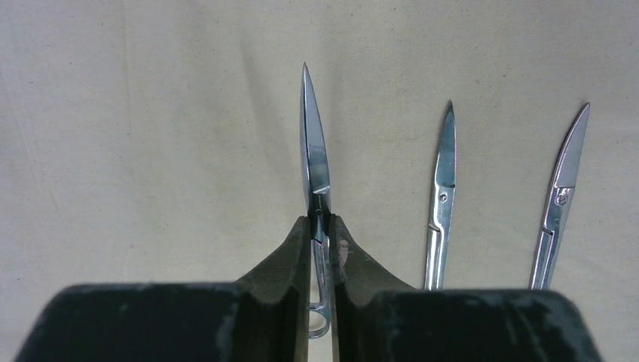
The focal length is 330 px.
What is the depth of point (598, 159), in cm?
15.6
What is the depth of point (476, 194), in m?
0.167
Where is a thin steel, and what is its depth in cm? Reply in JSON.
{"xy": [567, 167], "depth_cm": 15.9}
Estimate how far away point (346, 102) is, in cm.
15.9
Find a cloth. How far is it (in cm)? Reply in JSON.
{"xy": [151, 195], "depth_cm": 18.3}
